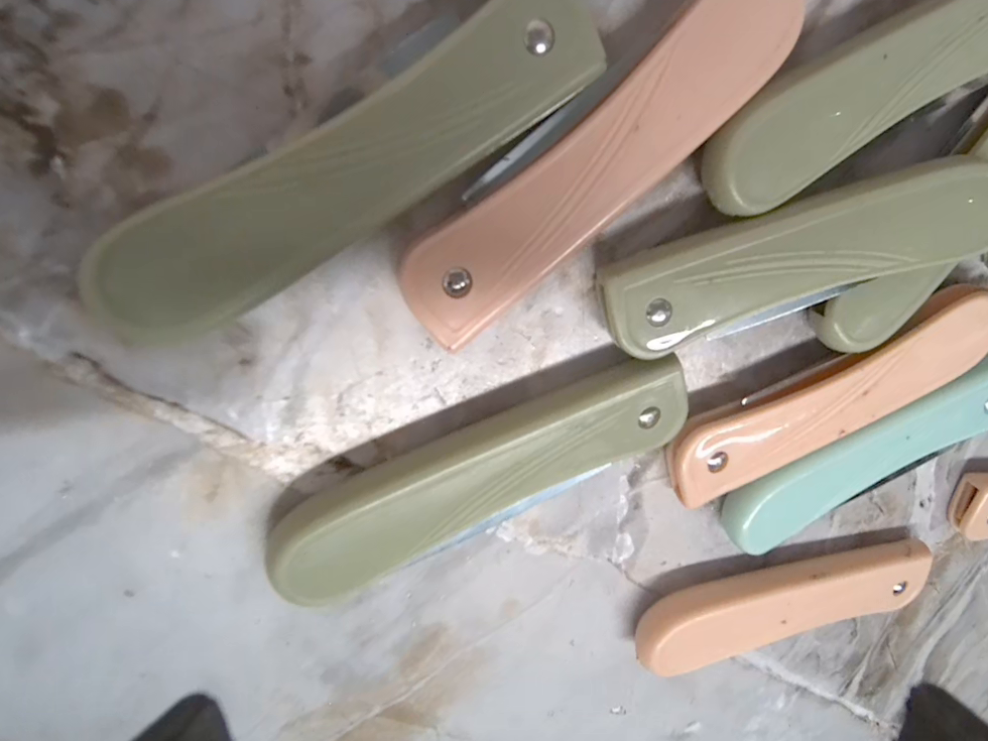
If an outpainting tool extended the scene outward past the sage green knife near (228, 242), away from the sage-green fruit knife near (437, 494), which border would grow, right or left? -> left
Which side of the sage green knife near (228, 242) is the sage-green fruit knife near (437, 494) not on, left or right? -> left
